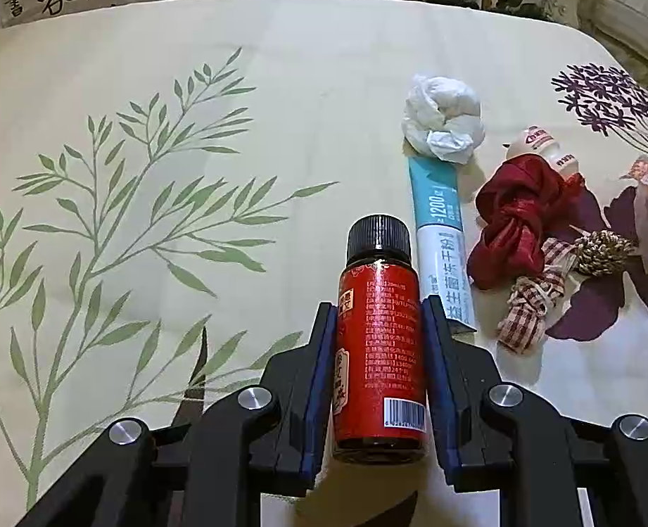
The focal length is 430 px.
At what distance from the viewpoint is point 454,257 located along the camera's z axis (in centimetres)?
16.1

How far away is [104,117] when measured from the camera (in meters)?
0.228

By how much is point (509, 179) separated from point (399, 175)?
5.3 centimetres

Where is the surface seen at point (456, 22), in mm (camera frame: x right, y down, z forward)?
(107, -199, 306)

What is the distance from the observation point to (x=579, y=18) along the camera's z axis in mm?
1142

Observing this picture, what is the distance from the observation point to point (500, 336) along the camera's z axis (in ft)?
0.472

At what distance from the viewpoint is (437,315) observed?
4.24 inches

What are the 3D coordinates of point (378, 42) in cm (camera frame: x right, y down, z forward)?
(3.7, -15.8, 27.9)

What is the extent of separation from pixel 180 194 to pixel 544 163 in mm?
165

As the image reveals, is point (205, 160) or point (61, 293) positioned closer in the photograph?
point (61, 293)

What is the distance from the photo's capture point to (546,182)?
0.539 ft

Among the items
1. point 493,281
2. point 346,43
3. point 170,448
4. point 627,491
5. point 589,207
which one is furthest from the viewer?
point 346,43

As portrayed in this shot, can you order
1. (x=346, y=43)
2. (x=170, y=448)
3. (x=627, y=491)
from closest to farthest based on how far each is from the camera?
(x=627, y=491), (x=170, y=448), (x=346, y=43)

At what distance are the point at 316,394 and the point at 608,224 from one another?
0.584 ft

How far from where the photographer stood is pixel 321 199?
0.191 metres

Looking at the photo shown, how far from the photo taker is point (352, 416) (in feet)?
0.308

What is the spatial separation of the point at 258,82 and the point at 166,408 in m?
0.194

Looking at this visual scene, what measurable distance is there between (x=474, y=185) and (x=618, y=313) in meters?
0.092

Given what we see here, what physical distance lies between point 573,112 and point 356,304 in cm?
22.4

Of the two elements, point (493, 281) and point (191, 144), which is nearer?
point (493, 281)

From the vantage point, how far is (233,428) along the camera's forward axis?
0.243 feet

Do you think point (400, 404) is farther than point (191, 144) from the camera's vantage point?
No

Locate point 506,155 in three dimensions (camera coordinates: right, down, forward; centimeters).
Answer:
(9.1, -5.3, 19.6)
